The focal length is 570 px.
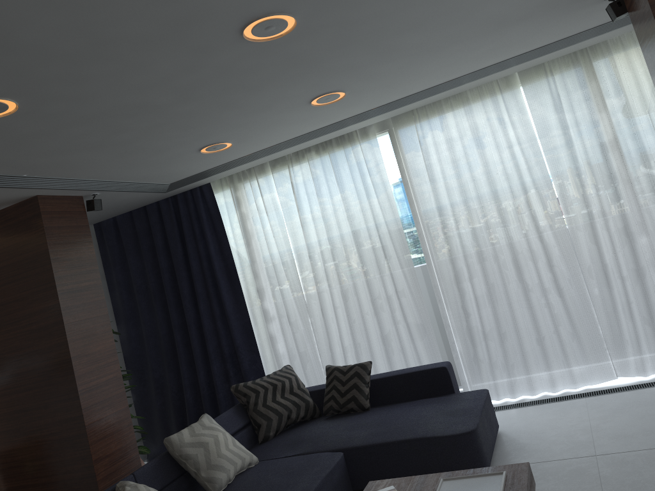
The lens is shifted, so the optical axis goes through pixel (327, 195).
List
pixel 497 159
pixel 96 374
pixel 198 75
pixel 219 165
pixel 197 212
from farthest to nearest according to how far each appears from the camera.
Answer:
1. pixel 197 212
2. pixel 219 165
3. pixel 497 159
4. pixel 96 374
5. pixel 198 75

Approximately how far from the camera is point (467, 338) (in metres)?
4.76

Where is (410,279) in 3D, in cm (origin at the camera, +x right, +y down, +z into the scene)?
(73, 75, 499)

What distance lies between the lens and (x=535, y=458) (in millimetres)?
3420

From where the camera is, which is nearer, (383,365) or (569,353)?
(569,353)

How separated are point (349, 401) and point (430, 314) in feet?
3.84

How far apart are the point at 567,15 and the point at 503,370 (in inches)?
110

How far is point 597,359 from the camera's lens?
4.39 meters

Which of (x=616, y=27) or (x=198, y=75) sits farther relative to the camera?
(x=616, y=27)

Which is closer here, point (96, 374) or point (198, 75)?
point (198, 75)

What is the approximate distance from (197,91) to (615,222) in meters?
3.31

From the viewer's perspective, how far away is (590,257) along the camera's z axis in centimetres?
445

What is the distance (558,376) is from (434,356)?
994mm

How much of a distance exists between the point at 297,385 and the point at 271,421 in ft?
1.26

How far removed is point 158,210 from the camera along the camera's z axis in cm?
593

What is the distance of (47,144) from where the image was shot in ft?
10.8

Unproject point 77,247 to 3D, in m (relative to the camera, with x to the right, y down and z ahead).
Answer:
(-2.01, 0.42, 4.55)

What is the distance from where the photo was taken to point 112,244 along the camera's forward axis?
6079mm

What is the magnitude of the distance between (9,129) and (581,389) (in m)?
4.35

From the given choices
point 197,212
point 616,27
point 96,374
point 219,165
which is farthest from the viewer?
point 197,212

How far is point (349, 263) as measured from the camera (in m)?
5.19

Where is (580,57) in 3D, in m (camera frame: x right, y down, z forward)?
(2.01, -1.10, 4.49)

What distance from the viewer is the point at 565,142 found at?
4.46 m
